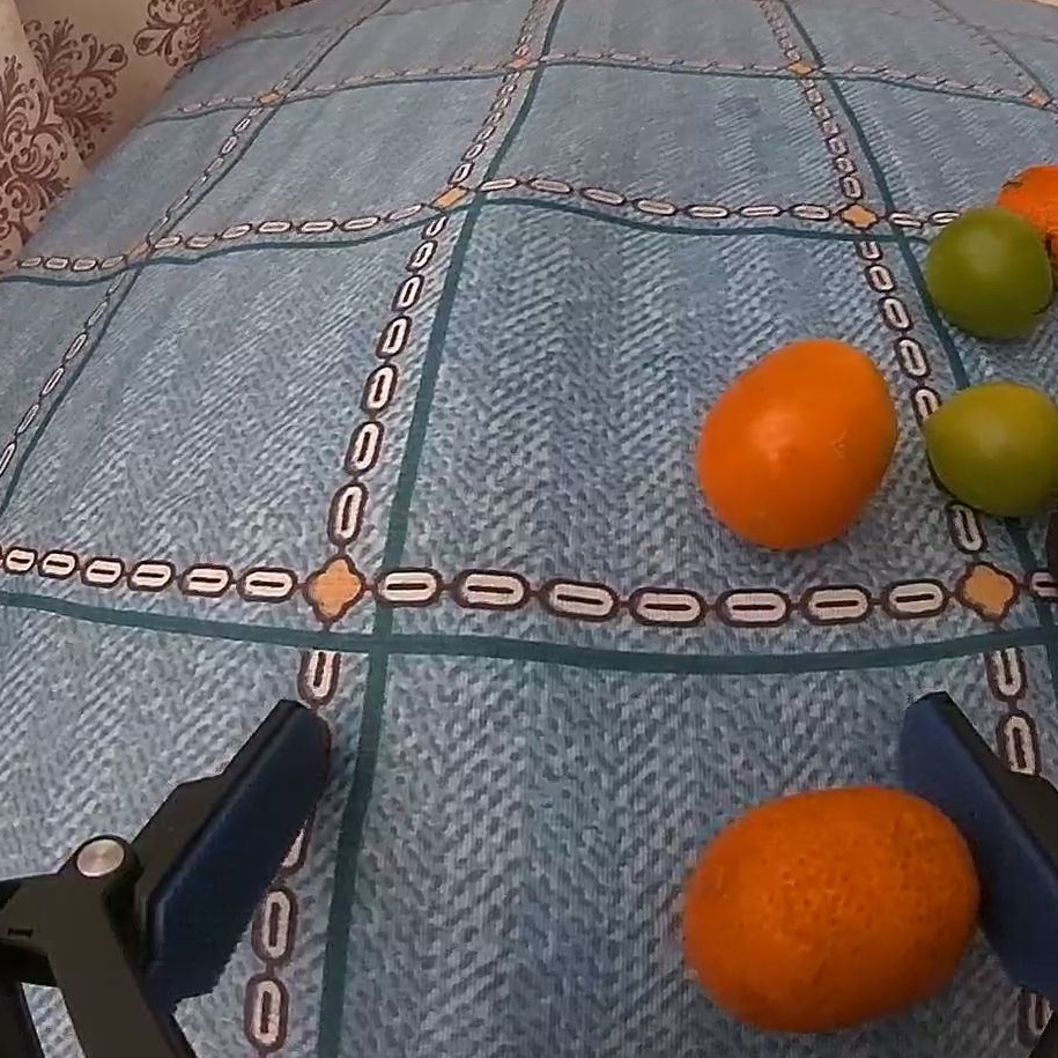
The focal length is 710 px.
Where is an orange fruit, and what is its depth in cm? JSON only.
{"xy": [797, 444], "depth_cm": 11.4}
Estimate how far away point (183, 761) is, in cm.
10.8
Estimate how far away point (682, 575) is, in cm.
13.2
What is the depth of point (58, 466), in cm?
15.0
